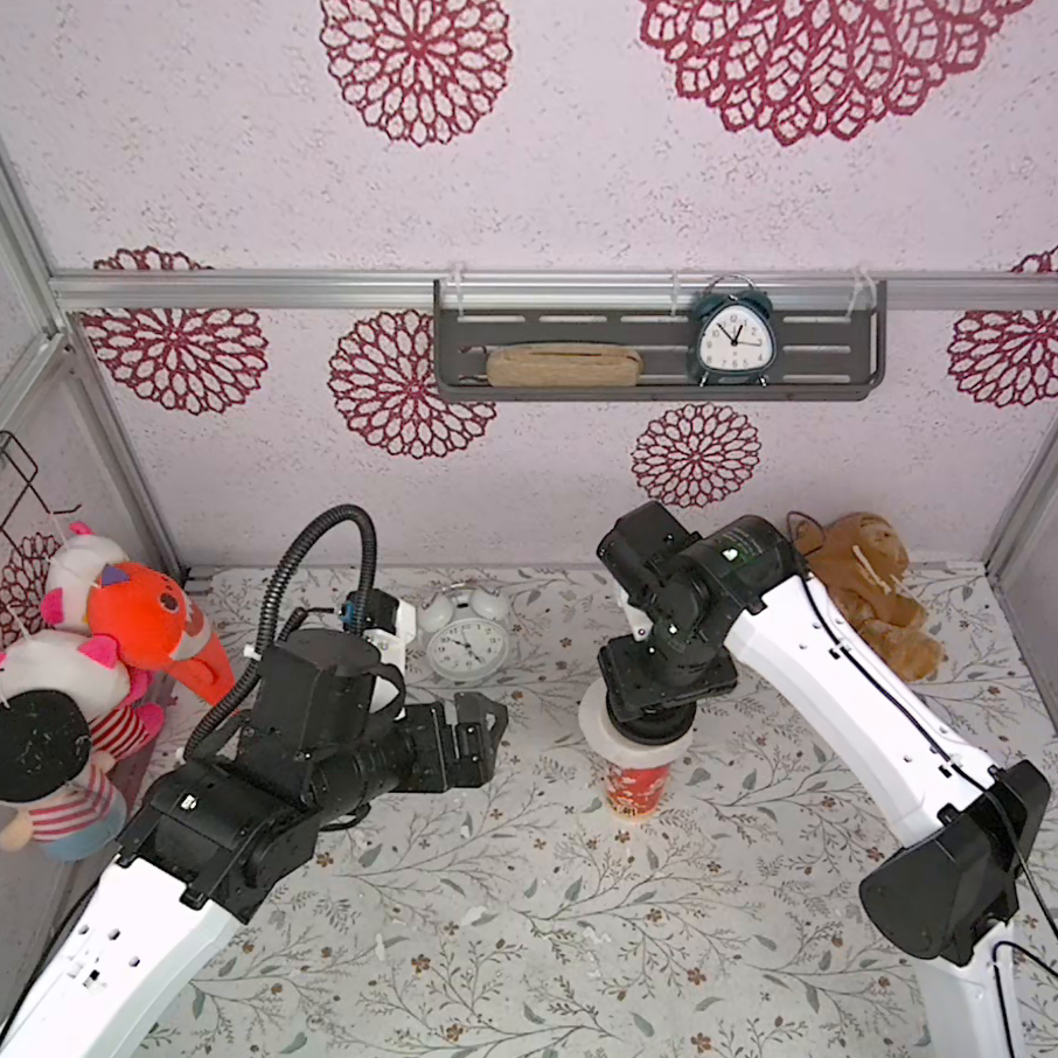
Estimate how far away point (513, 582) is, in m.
1.234
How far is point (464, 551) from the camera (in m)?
1.253
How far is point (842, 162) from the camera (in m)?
0.864
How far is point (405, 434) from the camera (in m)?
1.116
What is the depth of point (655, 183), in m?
0.881
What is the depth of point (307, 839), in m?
0.503
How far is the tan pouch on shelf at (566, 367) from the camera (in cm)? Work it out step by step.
Opposite edges: (487, 367), (644, 367)
Physical size ~ 16.3 cm
Size in pixels = 644 - 487 = 157 px
Focal length ~ 870 px
Depth = focal length * physical size / size in pixels = 870 * 16.3 / 157 = 90.3 cm
